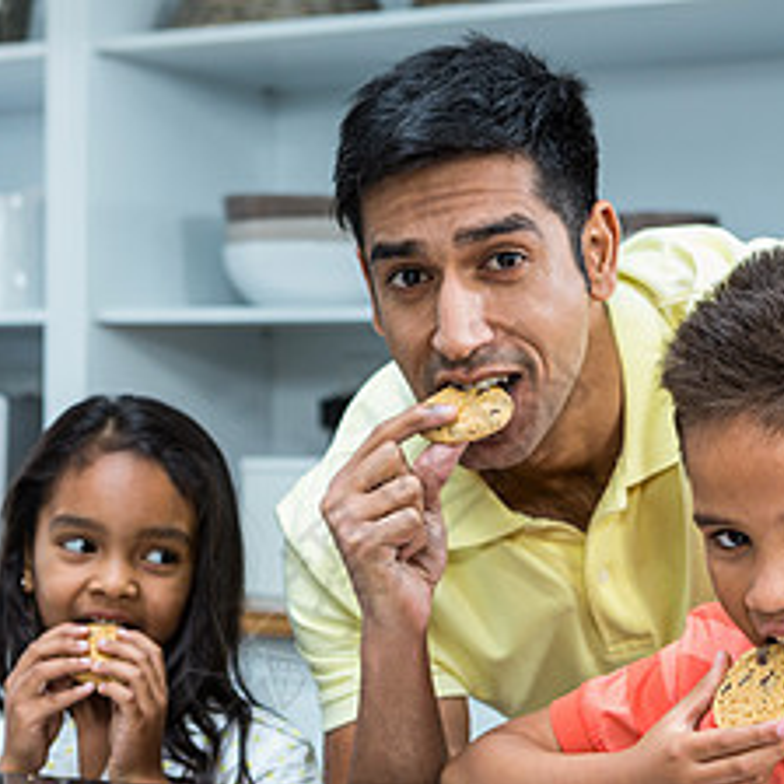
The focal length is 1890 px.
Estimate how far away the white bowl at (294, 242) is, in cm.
329.3
